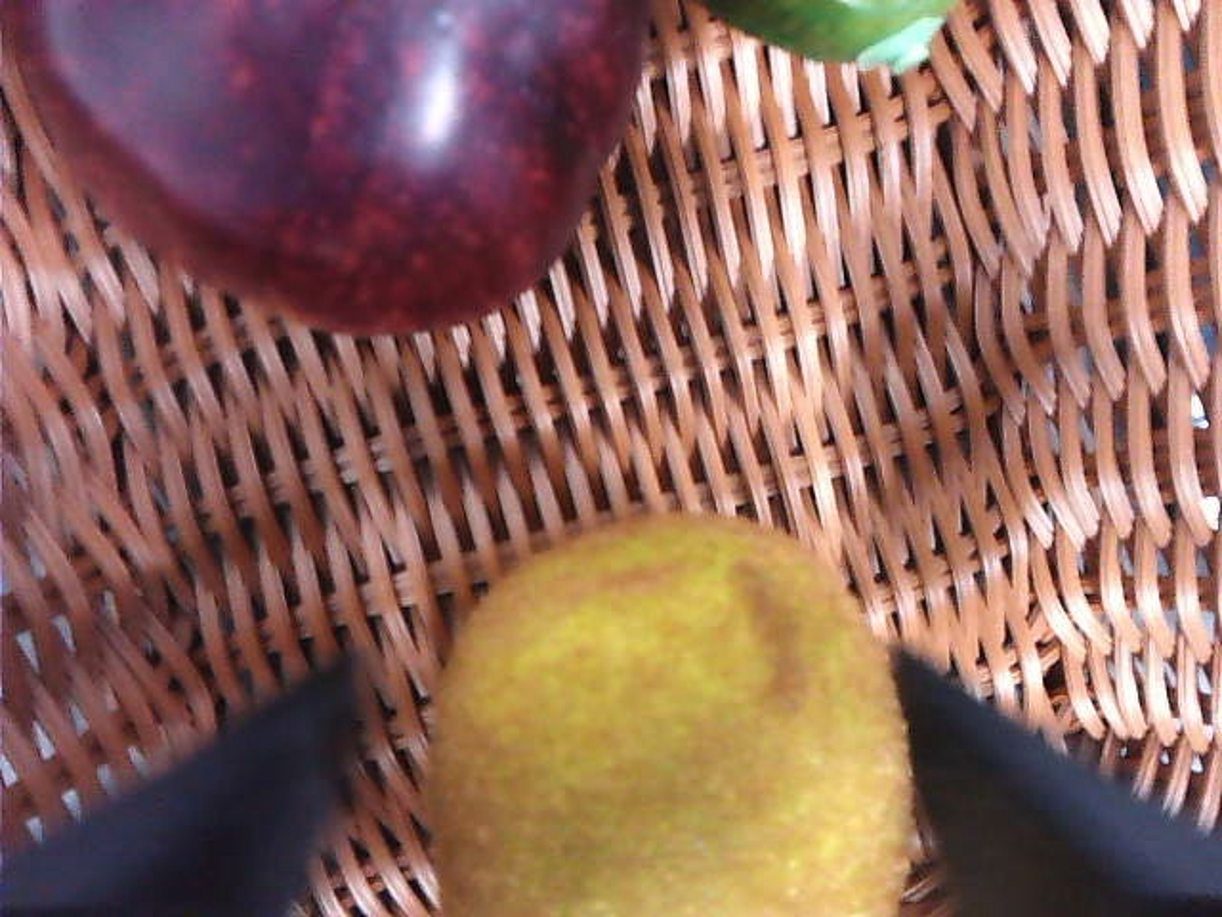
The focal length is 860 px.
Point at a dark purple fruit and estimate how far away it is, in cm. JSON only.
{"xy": [335, 144], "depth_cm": 7.1}
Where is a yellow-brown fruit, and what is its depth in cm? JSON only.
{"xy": [669, 734], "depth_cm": 8.8}
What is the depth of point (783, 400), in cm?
13.5
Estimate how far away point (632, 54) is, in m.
0.086
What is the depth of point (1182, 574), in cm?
12.7
